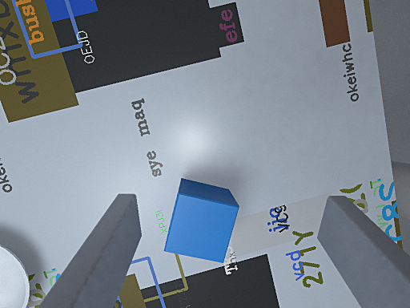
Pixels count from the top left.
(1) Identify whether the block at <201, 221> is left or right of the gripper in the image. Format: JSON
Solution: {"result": "left"}
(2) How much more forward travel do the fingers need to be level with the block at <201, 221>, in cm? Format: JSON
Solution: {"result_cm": 5.0}
